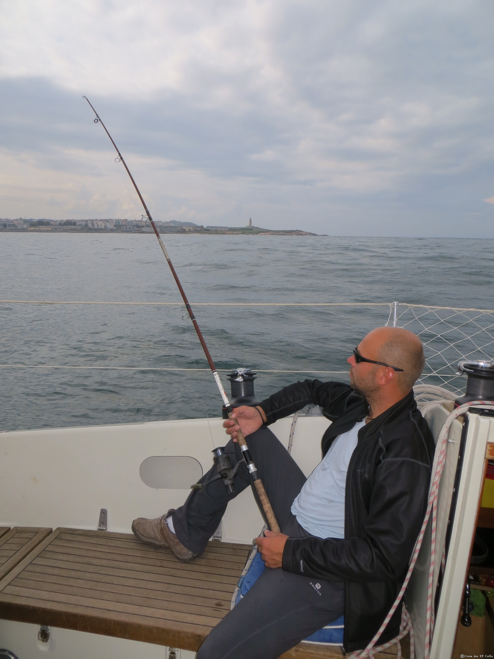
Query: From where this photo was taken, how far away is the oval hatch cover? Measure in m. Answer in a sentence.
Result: Its depth is about 2.19 m.
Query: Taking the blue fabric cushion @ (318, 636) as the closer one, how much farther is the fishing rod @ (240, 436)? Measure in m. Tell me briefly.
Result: About 0.29 m further away.
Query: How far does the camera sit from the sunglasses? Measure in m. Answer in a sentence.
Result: Its depth is about 1.52 m.
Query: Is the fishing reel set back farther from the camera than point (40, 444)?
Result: no
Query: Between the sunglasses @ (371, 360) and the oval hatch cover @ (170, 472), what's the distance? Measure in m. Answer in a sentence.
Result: It's about 1.07 m.
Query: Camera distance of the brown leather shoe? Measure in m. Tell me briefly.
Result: About 1.95 m.
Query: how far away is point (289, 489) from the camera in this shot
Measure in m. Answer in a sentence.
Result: The depth is 1.75 m.
